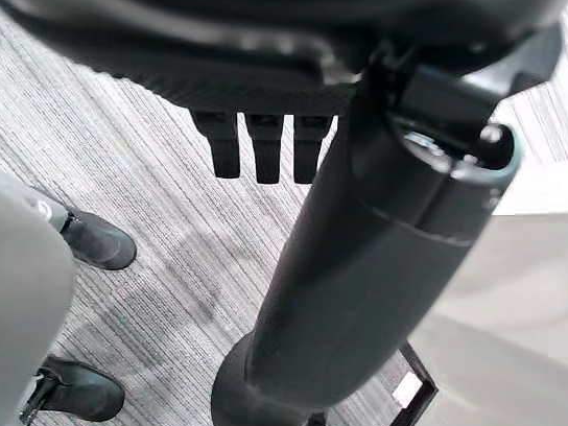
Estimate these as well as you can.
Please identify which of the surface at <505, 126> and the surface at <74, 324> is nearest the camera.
The closer one is the surface at <505, 126>.
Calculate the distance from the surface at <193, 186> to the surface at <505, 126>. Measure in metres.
Straight line: 0.585 m.
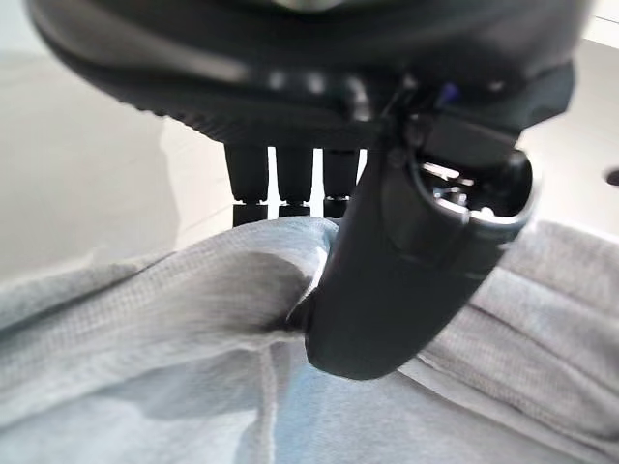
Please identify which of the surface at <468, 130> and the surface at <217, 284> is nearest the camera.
The closer one is the surface at <468, 130>.
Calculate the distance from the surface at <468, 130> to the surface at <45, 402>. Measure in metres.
Straight line: 0.151 m.
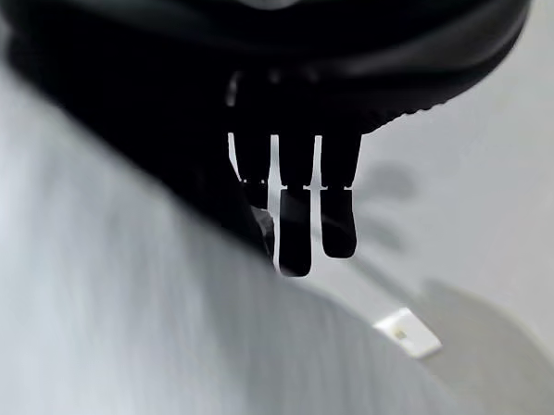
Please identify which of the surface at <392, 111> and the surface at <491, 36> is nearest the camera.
The closer one is the surface at <392, 111>.
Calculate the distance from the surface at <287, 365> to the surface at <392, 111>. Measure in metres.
Straight line: 0.105 m.
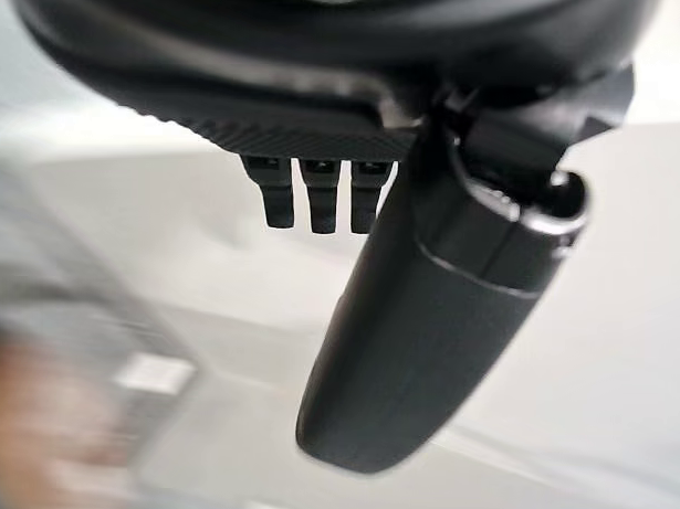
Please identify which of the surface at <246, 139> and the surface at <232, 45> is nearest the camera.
The closer one is the surface at <232, 45>.
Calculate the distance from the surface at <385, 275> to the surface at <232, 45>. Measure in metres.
Straight line: 0.049 m.
